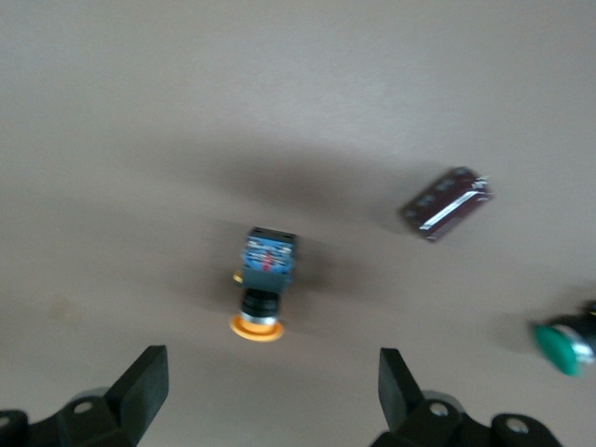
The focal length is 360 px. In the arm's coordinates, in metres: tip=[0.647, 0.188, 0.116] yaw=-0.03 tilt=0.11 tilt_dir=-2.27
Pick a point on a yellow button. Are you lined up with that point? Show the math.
Yellow button: pixel (264, 284)
Spot straight below the gripper: (295, 269)
Offset right in the picture ~ -0.020 m
Offset up in the picture ~ -0.001 m
Picture right, in the arm's axes = (cos(yaw), sin(yaw)) = (cos(-0.03), sin(-0.03)) = (1.000, -0.030)
Picture up, in the arm's axes = (-sin(yaw), cos(yaw)) = (0.030, 1.000)
Move = offset right * picture right + offset up * picture up = -0.020 * (1.000, -0.030) + (-0.001) * (0.030, 1.000) = (-0.020, 0.000) m
Target = tip + move = (0.647, 0.188) + (-0.020, 0.000) = (0.627, 0.188) m
Length of the move = sqrt((-0.020)**2 + 0.000**2) = 0.02000 m
Lined up (within 0.02 m)? 0.02000 >= 0.02, so no
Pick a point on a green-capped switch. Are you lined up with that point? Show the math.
Green-capped switch: pixel (562, 343)
Spot straight below the gripper: (295, 269)
Offset right in the picture ~ 0.195 m
Offset up in the picture ~ -0.048 m
Picture right, in the arm's axes = (cos(yaw), sin(yaw)) = (cos(-0.03), sin(-0.03)) = (1.000, -0.030)
Picture up, in the arm's axes = (-sin(yaw), cos(yaw)) = (0.030, 1.000)
Move = offset right * picture right + offset up * picture up = 0.195 * (1.000, -0.030) + (-0.048) * (0.030, 1.000) = (0.194, -0.054) m
Target = tip + move = (0.647, 0.188) + (0.194, -0.054) = (0.841, 0.134) m
Length of the move = sqrt(0.194**2 + (-0.054)**2) = 0.201 m
Lined up (within 0.02 m)? 0.201 >= 0.02, so no
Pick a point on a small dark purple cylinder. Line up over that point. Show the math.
Small dark purple cylinder: pixel (445, 203)
Spot straight below the gripper: (295, 269)
Offset right in the picture ~ 0.103 m
Offset up in the picture ~ 0.055 m
Picture right, in the arm's axes = (cos(yaw), sin(yaw)) = (cos(-0.03), sin(-0.03)) = (1.000, -0.030)
Picture up, in the arm's axes = (-sin(yaw), cos(yaw)) = (0.030, 1.000)
Move = offset right * picture right + offset up * picture up = 0.103 * (1.000, -0.030) + 0.055 * (0.030, 1.000) = (0.105, 0.052) m
Target = tip + move = (0.647, 0.188) + (0.105, 0.052) = (0.752, 0.240) m
Length of the move = sqrt(0.105**2 + 0.052**2) = 0.117 m
Lined up before the move (within 0.02 m)? 0.117 >= 0.02, so no
